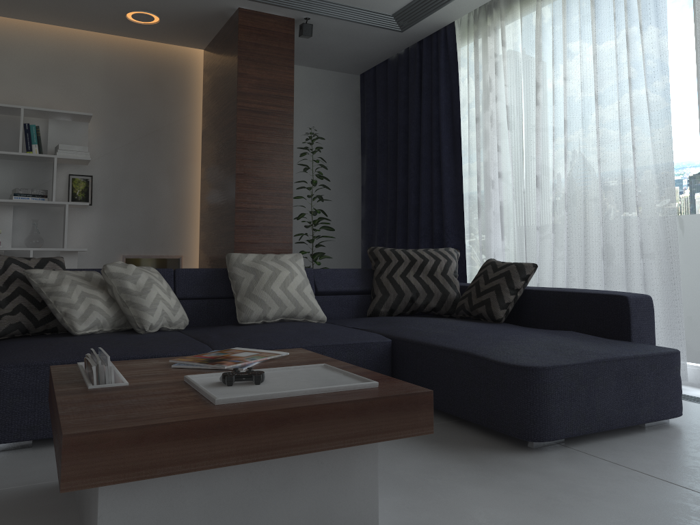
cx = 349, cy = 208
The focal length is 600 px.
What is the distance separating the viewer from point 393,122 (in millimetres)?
5605

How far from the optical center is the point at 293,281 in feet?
10.8

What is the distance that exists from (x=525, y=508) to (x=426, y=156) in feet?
12.2

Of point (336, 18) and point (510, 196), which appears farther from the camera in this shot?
point (336, 18)

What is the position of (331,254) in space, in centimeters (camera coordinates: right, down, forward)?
(-18, 45, 590)

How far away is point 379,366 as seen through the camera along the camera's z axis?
2723 mm

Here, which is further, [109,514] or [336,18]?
[336,18]

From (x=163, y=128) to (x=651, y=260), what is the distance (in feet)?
13.2

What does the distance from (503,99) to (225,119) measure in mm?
2128

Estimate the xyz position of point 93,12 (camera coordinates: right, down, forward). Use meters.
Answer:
(-1.97, -1.51, 4.65)

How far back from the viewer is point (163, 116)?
537 cm

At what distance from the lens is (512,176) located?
428cm

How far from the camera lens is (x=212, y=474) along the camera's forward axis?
128 cm

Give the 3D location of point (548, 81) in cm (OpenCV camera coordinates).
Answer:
(133, -86, 405)

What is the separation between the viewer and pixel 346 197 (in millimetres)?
6030

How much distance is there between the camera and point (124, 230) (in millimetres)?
5141

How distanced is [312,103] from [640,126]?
3.29 m

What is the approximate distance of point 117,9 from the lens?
4.60m

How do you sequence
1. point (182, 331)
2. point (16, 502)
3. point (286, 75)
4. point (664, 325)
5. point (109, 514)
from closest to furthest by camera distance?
point (109, 514) < point (16, 502) < point (182, 331) < point (664, 325) < point (286, 75)

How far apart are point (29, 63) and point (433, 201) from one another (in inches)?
137

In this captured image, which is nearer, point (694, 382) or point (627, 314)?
point (627, 314)

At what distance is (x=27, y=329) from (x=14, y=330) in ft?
0.22

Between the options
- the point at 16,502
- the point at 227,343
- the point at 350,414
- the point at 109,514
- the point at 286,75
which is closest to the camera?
the point at 109,514
